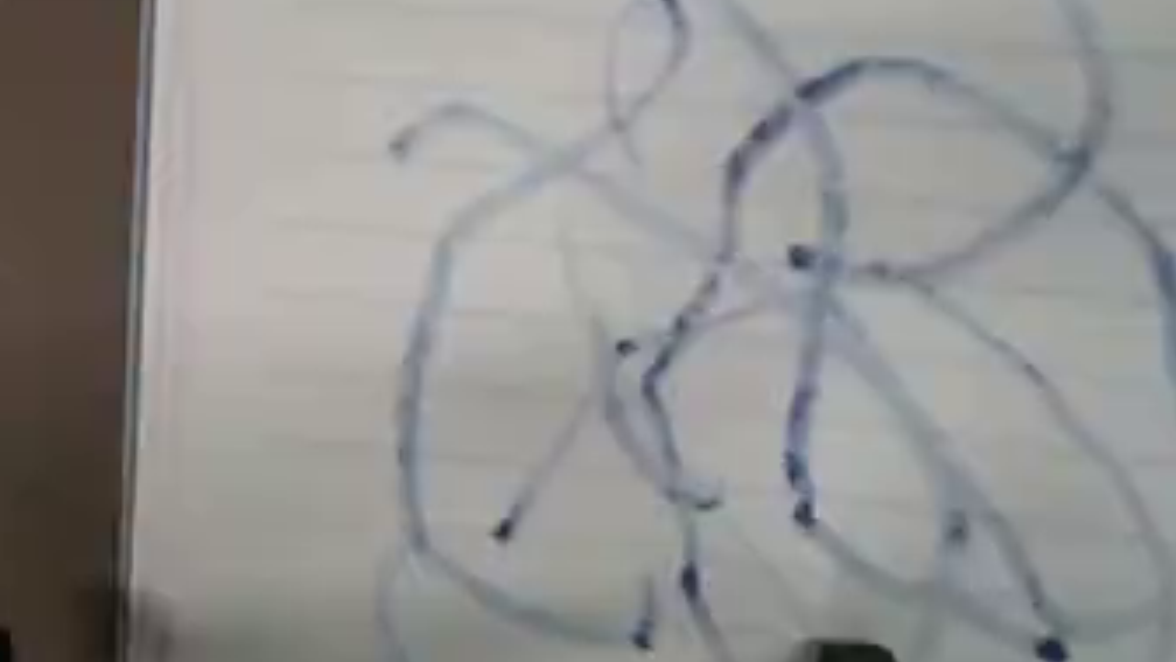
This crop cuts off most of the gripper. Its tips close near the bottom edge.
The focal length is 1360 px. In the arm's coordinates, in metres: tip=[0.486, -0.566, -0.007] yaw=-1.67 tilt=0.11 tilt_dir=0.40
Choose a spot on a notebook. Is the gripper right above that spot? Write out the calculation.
Notebook: pixel (862, 22)
Spot straight below the gripper: (421, 656)
Gap right in the image ≈ 0.046 m
Gap up in the image ≈ 0.071 m
Image right, in the arm's axes = (cos(yaw), sin(yaw)) = (cos(-1.67), sin(-1.67)) = (-0.099, -0.995)
Image up, in the arm's axes = (-sin(yaw), cos(yaw)) = (0.995, -0.099)
Move = gap right · image right + gap up · image up = 0.046 · (-0.099, -0.995) + 0.071 · (0.995, -0.099) = (0.066, -0.053) m
Target = tip + move = (0.486, -0.566) + (0.066, -0.053) = (0.552, -0.619) m
Distance to move = √(0.066² + (-0.053)²) = 0.085 m
Lined up (within 0.02 m)? 0.085 ≥ 0.02, so no
